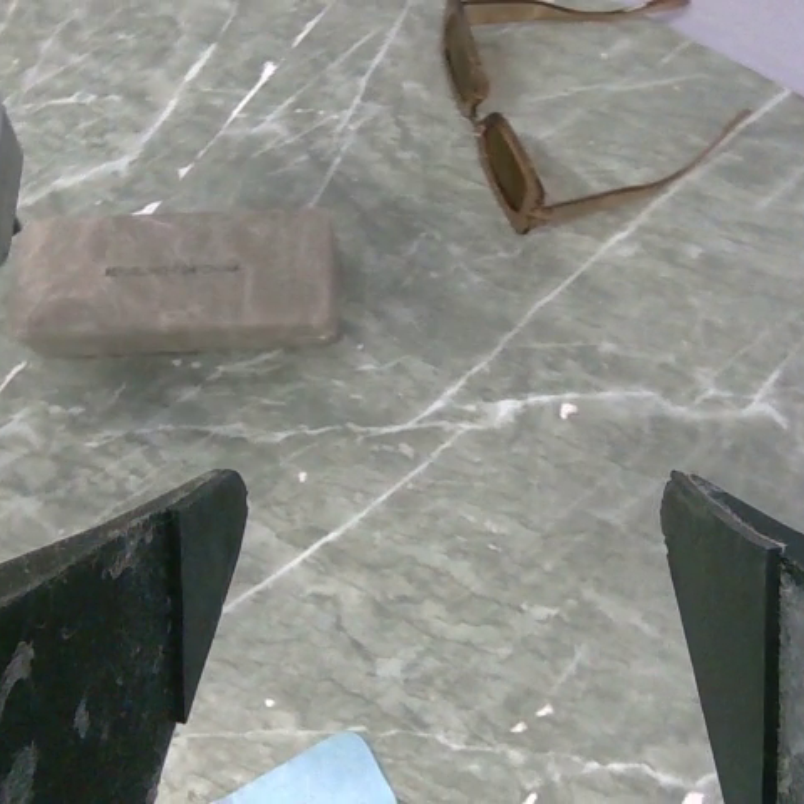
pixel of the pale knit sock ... not in frame
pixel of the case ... (x=176, y=283)
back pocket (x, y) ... back pocket not visible
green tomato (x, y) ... no green tomato in view
